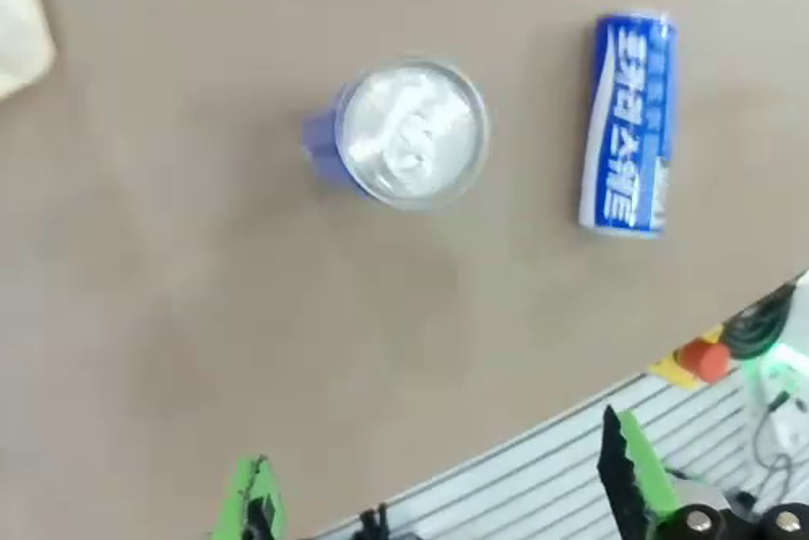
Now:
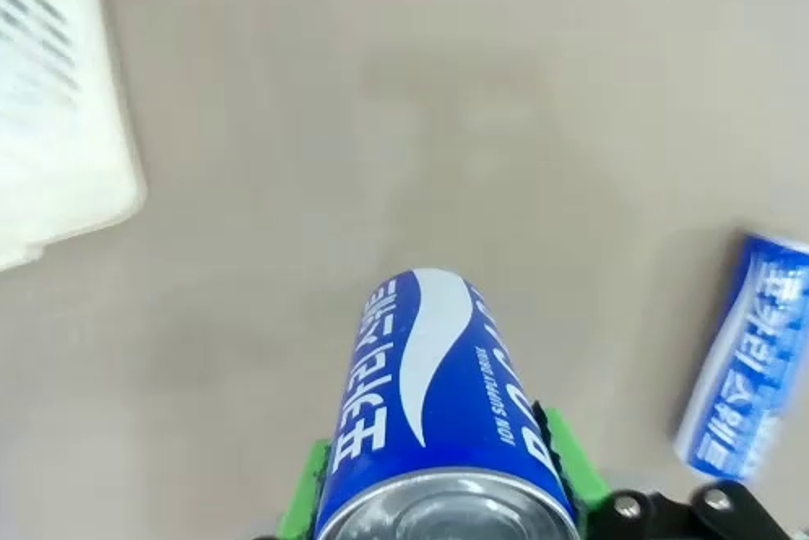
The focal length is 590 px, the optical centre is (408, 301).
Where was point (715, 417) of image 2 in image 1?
[611, 172]
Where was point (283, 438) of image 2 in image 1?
[206, 276]
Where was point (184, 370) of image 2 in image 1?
[100, 222]
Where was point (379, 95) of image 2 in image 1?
out of view
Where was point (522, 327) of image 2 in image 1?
hidden
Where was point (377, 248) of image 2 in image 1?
[274, 64]
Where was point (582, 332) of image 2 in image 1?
hidden
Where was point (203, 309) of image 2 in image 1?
[115, 153]
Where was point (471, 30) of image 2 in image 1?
out of view
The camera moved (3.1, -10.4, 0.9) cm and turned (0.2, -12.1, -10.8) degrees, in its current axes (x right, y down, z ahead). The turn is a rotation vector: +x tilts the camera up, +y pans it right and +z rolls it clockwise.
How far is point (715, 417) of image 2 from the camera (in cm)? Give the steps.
In image 1: (611, 172)
Lens distortion: too large to triangulate
Estimated depth ~ 27.9 cm
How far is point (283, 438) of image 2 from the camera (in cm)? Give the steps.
In image 1: (206, 276)
Lens distortion: too large to triangulate
Estimated depth ~ 32.0 cm
